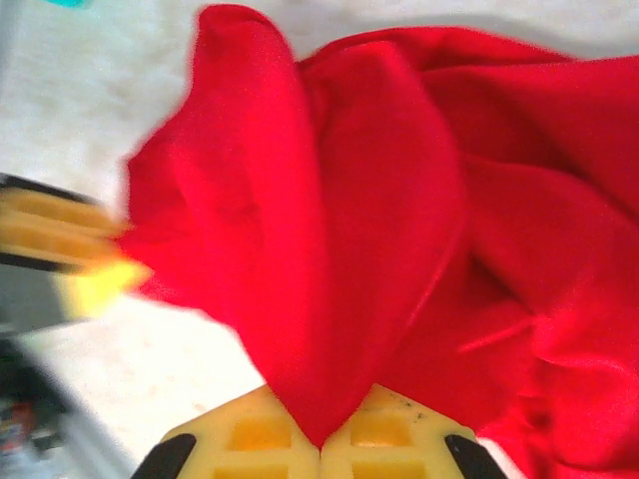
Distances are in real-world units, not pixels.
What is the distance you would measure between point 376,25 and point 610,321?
0.741 feet

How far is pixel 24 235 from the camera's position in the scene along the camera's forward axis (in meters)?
0.17

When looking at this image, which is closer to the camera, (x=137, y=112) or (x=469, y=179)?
(x=469, y=179)

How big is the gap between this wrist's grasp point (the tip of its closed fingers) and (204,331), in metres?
0.25

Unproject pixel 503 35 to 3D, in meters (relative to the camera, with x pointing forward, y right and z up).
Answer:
(0.227, 0.107, 0.122)

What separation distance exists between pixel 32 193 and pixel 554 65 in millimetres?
258

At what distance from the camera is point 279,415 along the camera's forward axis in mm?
73

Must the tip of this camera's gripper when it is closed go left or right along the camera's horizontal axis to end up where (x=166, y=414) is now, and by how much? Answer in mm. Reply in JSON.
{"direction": "left", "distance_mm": 133}

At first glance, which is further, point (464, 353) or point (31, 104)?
point (31, 104)

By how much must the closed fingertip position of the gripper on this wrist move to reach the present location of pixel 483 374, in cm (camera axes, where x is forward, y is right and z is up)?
(9.6, 7.9, -2.8)

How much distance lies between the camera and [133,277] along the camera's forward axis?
19.5 cm

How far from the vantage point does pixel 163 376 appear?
1.117 feet

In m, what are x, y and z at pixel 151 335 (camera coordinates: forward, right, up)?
(0.352, -0.152, -0.083)

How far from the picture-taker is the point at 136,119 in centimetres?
38.7

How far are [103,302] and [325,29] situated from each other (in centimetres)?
23.7

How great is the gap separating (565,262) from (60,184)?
49.5 cm

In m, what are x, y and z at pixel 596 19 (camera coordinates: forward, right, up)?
(0.205, 0.146, 0.119)

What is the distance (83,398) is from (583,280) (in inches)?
17.43

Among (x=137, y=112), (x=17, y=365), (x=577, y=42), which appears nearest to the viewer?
(x=577, y=42)

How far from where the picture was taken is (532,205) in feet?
0.64

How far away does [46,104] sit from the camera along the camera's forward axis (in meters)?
0.47

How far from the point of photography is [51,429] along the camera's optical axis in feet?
1.36

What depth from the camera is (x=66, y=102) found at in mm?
453

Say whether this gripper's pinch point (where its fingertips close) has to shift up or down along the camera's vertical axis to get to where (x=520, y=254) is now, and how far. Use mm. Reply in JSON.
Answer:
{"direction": "up", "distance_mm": 30}

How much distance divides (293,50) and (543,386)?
0.28 meters

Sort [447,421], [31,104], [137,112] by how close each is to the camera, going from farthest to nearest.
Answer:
[31,104] > [137,112] > [447,421]

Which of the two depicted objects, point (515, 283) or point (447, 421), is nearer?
point (447, 421)
